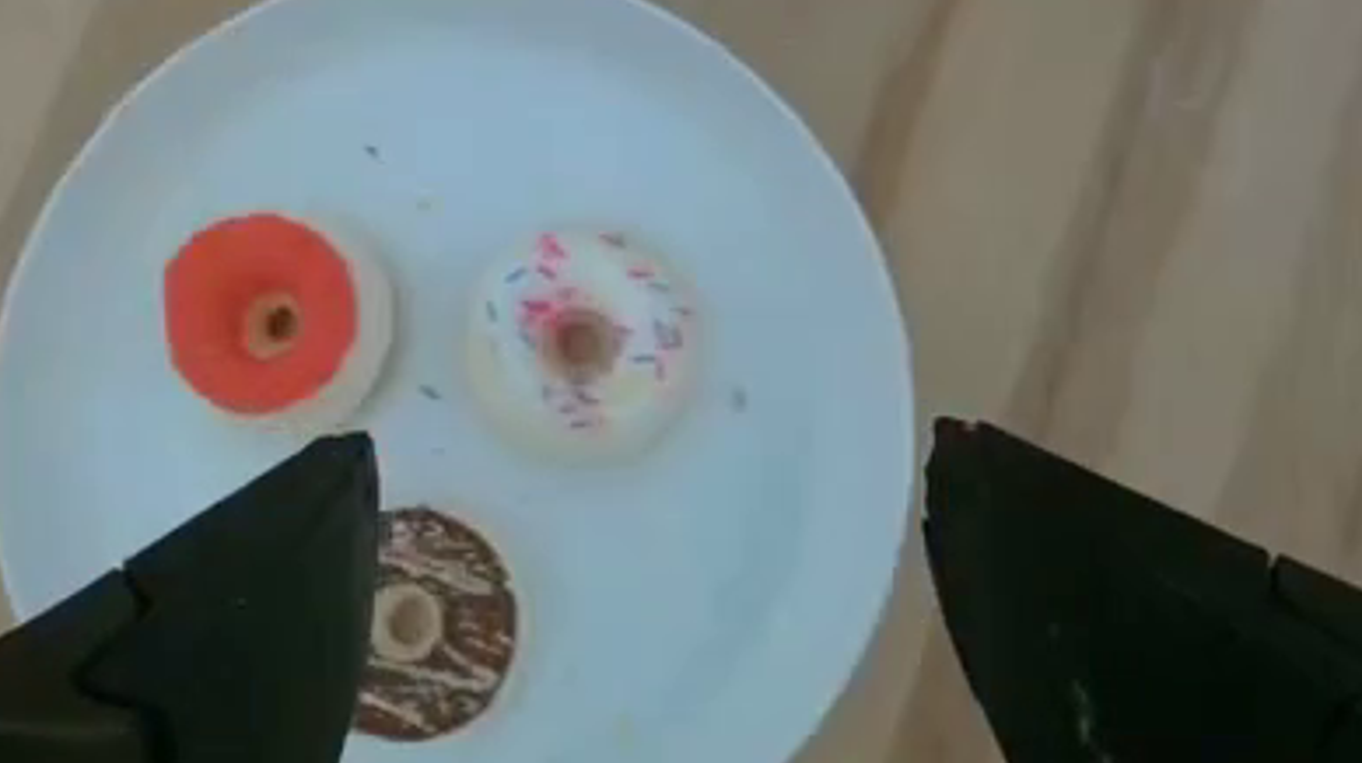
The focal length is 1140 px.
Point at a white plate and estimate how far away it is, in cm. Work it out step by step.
Location: (110, 281)
Opposite edges: (110, 112), (823, 717)
Apparent span = √((823 - 110)² + (717 - 112)²) = 935 px
True span ≈ 20.3 cm
Distance = focal length · true span / apparent span = 1140 · 20.3 / 935 = 24.8 cm
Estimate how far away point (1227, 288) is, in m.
0.253
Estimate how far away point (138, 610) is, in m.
0.068
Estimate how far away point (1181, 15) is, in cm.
26.5
